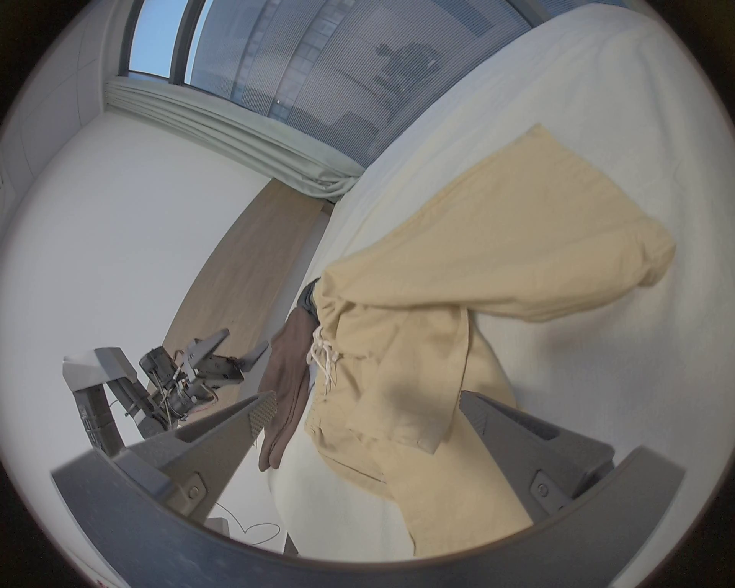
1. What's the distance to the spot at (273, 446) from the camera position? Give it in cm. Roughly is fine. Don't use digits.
Thirty-four centimetres
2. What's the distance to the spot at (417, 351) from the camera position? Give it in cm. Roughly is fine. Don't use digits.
Sixteen centimetres
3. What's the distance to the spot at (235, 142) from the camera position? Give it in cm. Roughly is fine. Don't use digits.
Eighty-seven centimetres
